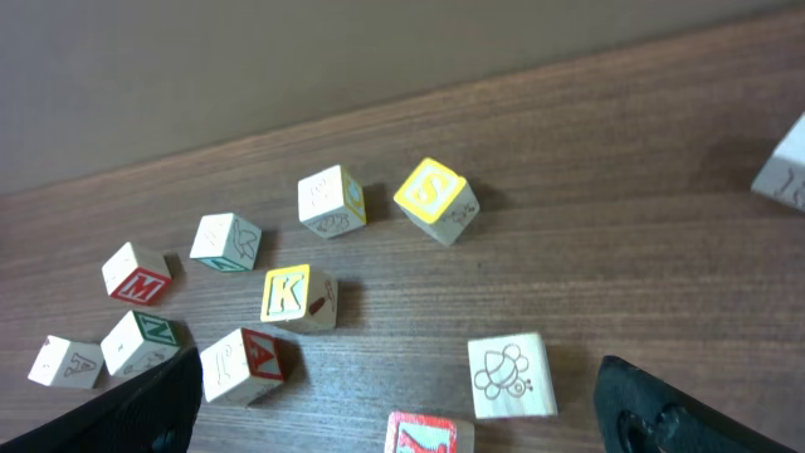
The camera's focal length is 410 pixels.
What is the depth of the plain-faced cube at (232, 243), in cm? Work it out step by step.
Physical size: about 4.0 cm
Opposite edges: (196, 232), (256, 251)
Size in the image = sqrt((256 - 196)^2 + (251 - 232)^2) = 63 px
Depth = focal length * physical size / size in the image = 410 * 4.0 / 63 = 26.0 cm
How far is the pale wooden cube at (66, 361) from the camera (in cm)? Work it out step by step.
Physical size: about 3.0 cm
Opposite edges: (62, 386), (71, 342)
Size in the image = sqrt((71 - 62)^2 + (386 - 342)^2) = 45 px
Depth = focal length * physical size / size in the image = 410 * 3.0 / 45 = 27.3 cm
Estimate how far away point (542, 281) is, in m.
0.200
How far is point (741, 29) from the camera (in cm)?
21.4
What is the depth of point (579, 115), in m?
0.231
